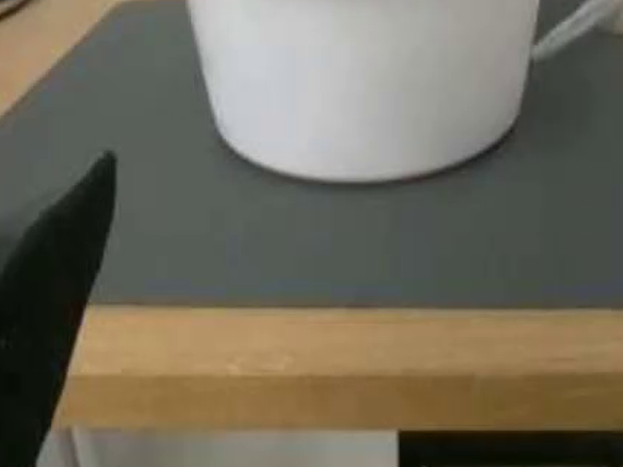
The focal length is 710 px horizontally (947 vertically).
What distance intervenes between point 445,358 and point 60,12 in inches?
19.74

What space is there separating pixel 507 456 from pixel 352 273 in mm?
1072

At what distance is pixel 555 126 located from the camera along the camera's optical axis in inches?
15.81

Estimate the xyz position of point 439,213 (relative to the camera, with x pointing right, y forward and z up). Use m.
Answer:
(0.062, 0.341, 0.007)

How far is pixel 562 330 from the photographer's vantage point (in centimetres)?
27.4

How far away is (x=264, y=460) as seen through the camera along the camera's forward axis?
1250 millimetres

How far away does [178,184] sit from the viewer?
0.375m

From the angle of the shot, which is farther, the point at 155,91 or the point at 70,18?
the point at 70,18

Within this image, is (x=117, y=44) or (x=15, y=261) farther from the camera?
(x=117, y=44)

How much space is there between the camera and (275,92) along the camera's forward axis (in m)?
0.343

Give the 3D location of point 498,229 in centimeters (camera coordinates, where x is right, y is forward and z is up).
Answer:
(8.7, 32.7, 0.1)

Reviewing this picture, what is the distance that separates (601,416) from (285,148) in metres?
0.174

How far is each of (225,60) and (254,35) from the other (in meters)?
0.029

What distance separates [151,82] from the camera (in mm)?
484

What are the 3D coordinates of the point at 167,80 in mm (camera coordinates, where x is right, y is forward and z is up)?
(-98, 487, 78)

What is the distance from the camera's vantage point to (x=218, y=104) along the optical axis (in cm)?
38.5

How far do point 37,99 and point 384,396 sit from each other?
0.315 meters

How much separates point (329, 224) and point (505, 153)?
0.107m

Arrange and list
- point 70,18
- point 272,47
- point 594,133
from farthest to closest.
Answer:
point 70,18 → point 594,133 → point 272,47

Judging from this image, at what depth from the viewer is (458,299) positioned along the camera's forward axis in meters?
0.291

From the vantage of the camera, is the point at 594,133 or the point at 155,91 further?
the point at 155,91

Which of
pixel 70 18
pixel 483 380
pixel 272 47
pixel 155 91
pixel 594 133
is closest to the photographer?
pixel 483 380

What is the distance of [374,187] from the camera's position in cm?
35.9
